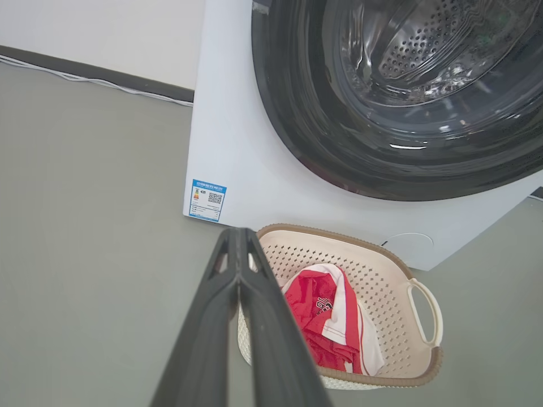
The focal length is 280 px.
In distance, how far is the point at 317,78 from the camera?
410mm

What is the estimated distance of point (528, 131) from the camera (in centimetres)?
44.5

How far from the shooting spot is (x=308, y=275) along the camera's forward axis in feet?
1.755

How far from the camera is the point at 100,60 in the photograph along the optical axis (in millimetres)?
942

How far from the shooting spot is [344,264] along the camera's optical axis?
568mm

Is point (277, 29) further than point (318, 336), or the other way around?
point (318, 336)

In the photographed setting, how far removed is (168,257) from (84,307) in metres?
0.174

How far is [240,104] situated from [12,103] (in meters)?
0.777

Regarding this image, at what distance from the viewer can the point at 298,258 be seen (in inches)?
21.93

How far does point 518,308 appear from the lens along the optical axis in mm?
770

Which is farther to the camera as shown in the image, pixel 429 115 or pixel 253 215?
pixel 253 215

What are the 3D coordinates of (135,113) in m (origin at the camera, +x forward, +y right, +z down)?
(0.873, -0.443, -0.294)

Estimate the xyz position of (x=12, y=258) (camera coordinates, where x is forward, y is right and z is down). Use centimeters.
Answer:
(45.3, -47.8, 10.0)

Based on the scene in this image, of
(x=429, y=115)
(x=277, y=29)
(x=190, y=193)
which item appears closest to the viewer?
(x=277, y=29)

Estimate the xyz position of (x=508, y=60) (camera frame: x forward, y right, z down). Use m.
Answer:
(0.423, 0.339, -0.205)

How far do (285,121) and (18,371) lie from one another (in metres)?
0.543

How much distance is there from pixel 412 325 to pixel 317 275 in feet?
0.580

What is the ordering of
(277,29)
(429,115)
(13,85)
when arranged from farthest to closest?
(13,85)
(429,115)
(277,29)

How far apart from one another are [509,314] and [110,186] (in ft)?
3.487

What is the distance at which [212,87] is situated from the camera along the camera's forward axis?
0.435 meters

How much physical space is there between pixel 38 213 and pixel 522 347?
1.149 meters

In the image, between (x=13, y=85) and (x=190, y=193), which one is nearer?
(x=190, y=193)

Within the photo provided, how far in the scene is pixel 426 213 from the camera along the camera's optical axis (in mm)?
586
